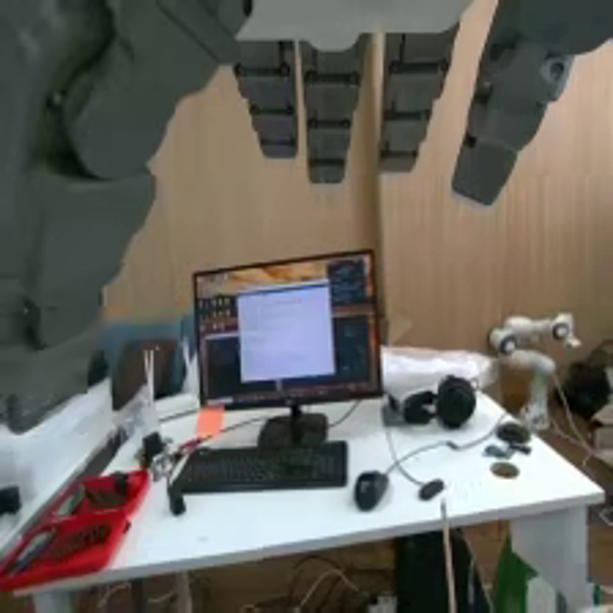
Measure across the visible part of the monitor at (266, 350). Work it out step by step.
Physical size ≈ 51.6 cm
Edges: (198, 355), (378, 342)
Size in the image = √((378 - 198)² + (355 - 342)²) = 180 px
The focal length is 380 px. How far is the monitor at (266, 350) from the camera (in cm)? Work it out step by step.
Distance = focal length × physical size / size in the image = 380 × 51.6 / 180 = 108.9 cm
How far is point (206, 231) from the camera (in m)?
2.535
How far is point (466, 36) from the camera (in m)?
2.465
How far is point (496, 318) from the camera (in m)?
2.578
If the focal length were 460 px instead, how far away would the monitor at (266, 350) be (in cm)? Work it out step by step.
Distance = focal length × physical size / size in the image = 460 × 51.6 / 180 = 131.9 cm
